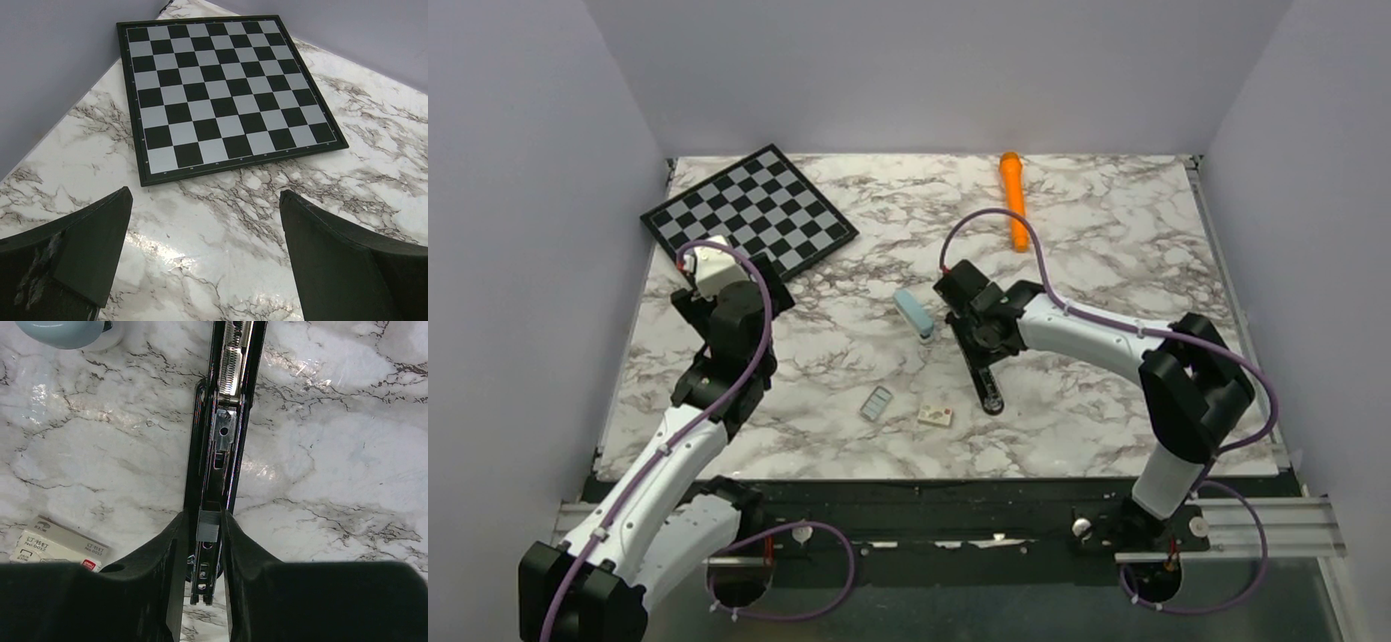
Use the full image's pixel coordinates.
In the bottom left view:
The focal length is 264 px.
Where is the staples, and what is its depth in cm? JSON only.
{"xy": [208, 526], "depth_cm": 15.4}
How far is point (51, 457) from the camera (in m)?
0.162
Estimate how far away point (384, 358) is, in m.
0.149
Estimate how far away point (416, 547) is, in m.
0.219
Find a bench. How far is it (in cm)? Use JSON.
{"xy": [347, 455], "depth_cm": 17.6}
